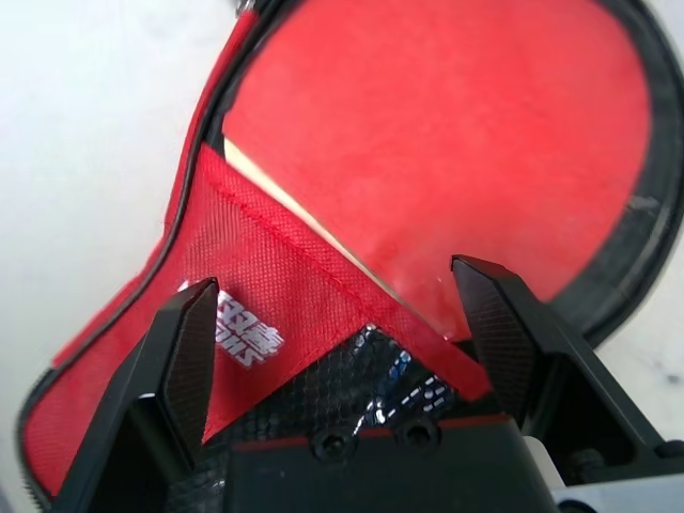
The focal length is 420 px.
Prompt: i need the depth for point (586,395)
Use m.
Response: 0.078 m.

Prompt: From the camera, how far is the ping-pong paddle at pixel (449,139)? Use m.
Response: 0.167 m.

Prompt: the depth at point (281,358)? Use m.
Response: 0.153 m.

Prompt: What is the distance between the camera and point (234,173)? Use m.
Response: 0.163 m.

